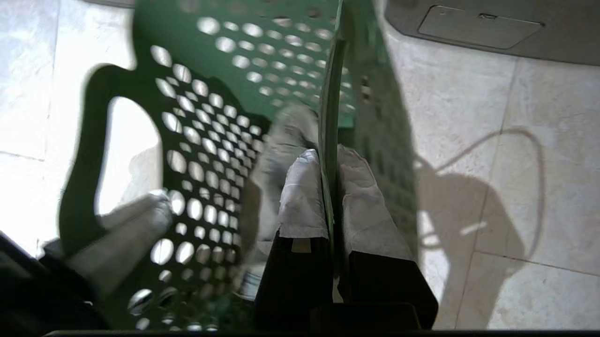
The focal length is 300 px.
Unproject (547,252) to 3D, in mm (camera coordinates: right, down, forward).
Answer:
(478, 163, 579)

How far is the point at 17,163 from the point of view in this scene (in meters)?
0.72

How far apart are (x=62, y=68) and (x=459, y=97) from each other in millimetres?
877

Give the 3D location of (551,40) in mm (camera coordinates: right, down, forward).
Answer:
(389, -202, 464)

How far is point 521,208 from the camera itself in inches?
22.85

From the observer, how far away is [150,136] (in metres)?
0.66

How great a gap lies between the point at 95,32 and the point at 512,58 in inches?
34.51

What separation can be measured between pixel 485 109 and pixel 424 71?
0.14 m

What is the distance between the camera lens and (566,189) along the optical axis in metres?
0.57

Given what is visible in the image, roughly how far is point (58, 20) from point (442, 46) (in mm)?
840

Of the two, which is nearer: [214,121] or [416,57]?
[214,121]

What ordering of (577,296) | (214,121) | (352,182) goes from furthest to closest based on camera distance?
(577,296)
(214,121)
(352,182)

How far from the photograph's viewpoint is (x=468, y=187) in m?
0.59

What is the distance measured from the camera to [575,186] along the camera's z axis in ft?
1.86

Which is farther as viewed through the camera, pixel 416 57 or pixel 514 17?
pixel 416 57

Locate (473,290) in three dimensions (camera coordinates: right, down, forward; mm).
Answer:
(346, 245, 600)

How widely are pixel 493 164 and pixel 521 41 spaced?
0.726ft

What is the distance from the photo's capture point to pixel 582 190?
0.56 metres

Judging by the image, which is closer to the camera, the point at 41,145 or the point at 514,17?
the point at 514,17

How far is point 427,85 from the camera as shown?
59.3cm

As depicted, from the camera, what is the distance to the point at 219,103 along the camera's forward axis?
23.3 cm

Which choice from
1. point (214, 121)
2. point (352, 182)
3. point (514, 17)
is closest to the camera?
point (352, 182)

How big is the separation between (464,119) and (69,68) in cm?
87.4
